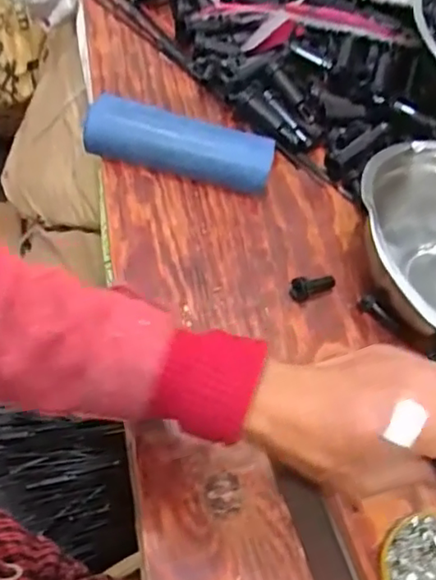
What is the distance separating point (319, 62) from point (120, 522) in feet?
2.341

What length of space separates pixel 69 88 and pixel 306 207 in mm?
543

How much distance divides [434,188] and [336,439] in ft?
1.122

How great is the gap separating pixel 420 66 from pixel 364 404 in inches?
18.24

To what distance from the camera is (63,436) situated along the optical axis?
0.998m

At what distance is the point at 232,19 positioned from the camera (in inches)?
27.40

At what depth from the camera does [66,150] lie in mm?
1034

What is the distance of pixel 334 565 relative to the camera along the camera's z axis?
37.4 centimetres

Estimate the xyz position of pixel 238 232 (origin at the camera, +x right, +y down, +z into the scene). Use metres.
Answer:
(0.017, -0.045, 0.549)

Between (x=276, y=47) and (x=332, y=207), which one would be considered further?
(x=276, y=47)

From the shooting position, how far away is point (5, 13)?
1.102m

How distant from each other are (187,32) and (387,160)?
25.1cm

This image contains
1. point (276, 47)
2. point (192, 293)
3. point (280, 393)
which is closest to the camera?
point (280, 393)

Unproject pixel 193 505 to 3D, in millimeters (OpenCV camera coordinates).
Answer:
(-16, 144, 389)

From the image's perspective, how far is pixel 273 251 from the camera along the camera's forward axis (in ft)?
1.770

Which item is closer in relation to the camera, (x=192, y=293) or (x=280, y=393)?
(x=280, y=393)

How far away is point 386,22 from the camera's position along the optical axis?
2.306 ft

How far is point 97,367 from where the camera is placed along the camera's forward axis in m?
0.324

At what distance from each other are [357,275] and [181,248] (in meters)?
0.151

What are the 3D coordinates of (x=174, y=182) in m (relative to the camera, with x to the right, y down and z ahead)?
(-0.040, -0.090, 0.572)

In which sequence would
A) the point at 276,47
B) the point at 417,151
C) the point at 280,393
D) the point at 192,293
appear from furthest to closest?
the point at 276,47, the point at 417,151, the point at 192,293, the point at 280,393

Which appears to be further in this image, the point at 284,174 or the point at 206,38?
the point at 206,38

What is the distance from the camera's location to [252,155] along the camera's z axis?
575 mm
